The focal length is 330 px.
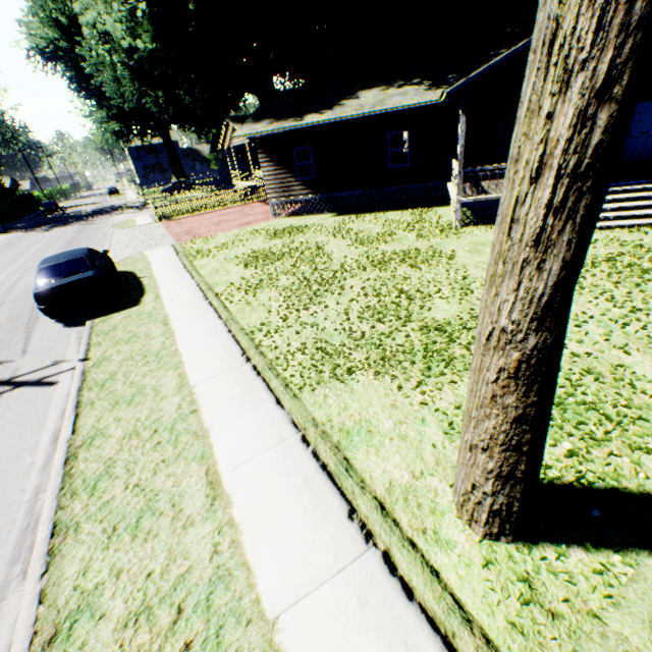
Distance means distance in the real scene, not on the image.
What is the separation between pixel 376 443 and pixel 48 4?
202 ft

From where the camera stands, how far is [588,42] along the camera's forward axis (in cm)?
143

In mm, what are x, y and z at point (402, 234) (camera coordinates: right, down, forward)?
(3069, -3638, 13008)

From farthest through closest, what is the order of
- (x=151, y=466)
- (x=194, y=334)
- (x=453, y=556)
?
1. (x=194, y=334)
2. (x=151, y=466)
3. (x=453, y=556)

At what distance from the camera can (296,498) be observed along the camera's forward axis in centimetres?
381

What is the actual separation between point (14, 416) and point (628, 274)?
13.3 metres

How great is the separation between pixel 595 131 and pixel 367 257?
9707mm

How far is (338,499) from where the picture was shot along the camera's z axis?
147 inches

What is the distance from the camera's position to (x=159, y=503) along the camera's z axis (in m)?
4.00

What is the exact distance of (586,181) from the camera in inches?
65.6

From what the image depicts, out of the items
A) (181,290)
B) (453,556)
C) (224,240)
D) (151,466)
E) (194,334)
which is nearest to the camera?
(453,556)

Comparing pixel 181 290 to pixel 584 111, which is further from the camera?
pixel 181 290

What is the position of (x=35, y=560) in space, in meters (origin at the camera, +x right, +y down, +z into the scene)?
(-3.22, 2.60, 3.61)

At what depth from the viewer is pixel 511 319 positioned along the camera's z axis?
2.17 metres

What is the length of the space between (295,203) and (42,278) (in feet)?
42.1

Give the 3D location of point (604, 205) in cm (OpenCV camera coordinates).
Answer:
(903, -391, 1057)

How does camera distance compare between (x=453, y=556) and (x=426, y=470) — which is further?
(x=426, y=470)

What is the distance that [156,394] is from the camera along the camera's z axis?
5938mm

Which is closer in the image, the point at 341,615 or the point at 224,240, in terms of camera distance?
the point at 341,615

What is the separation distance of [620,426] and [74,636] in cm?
630

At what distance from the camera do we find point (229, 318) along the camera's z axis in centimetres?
829

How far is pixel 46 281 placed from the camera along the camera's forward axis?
9562 millimetres

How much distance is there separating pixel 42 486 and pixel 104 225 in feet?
97.9
